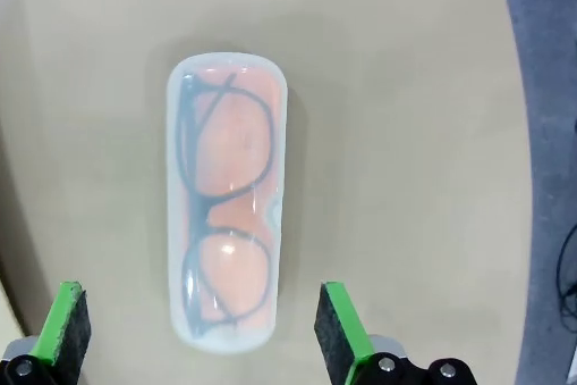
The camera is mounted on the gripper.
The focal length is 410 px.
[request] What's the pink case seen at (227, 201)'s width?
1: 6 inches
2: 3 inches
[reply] 2
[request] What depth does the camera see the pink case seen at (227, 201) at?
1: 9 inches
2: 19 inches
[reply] 1
